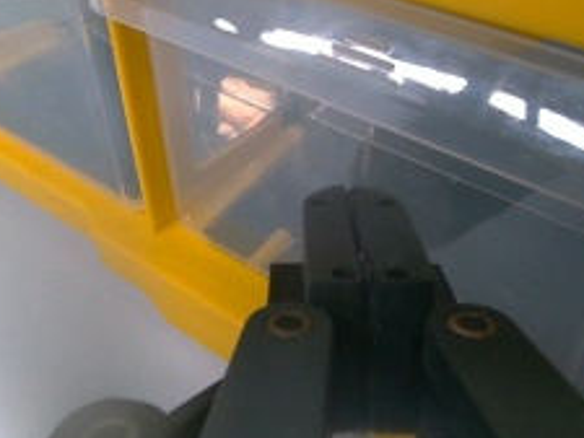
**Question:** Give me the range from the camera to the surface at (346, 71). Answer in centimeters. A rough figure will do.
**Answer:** about 9 centimeters

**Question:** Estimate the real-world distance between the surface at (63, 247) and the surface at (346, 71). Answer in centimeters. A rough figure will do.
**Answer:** about 13 centimeters

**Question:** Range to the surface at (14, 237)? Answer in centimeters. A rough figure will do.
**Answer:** about 19 centimeters

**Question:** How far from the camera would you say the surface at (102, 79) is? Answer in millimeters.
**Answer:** about 136 millimeters

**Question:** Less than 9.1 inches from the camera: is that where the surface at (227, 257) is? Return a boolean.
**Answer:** true

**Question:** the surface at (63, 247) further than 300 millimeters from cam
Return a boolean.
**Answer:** false

